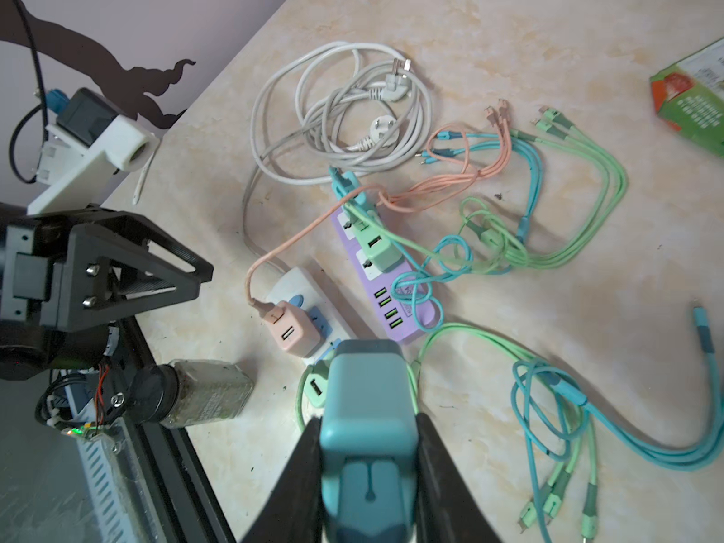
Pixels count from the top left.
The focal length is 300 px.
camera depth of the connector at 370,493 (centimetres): 7
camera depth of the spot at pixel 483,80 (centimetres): 36
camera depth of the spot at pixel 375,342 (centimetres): 11
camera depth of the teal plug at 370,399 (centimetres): 8
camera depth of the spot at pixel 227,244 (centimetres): 42
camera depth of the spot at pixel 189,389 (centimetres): 27
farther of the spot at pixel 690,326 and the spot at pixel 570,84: spot at pixel 570,84
